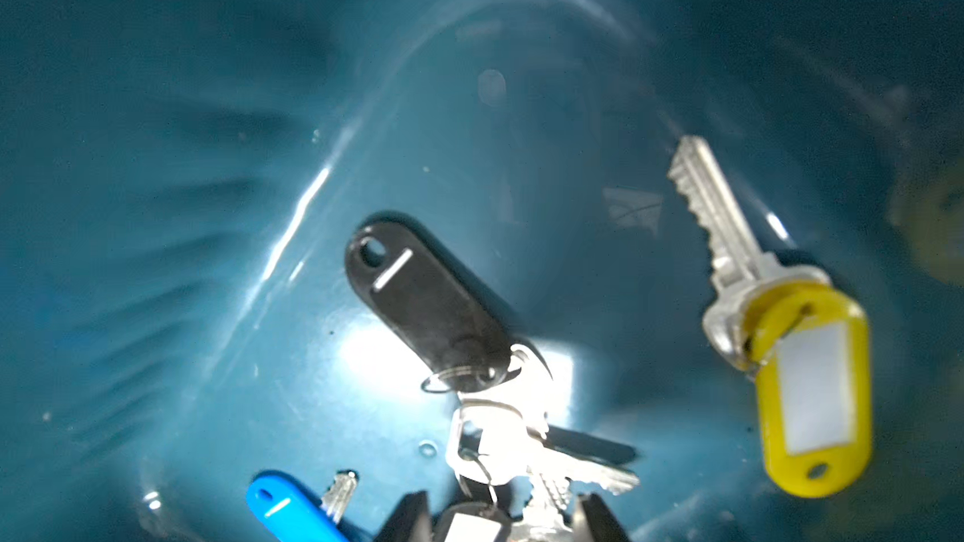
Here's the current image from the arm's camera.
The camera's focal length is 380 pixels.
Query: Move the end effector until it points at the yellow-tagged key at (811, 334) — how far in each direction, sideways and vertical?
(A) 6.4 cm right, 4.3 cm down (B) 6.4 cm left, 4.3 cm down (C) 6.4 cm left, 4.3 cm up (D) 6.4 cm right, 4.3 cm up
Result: (D)
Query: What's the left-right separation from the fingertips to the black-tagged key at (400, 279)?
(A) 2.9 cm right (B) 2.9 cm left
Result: (B)
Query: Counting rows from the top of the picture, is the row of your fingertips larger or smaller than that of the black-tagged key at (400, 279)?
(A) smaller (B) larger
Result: (B)
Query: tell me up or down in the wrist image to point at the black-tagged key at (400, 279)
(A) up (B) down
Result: (A)
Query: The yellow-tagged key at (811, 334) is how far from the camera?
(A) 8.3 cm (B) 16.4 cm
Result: (A)
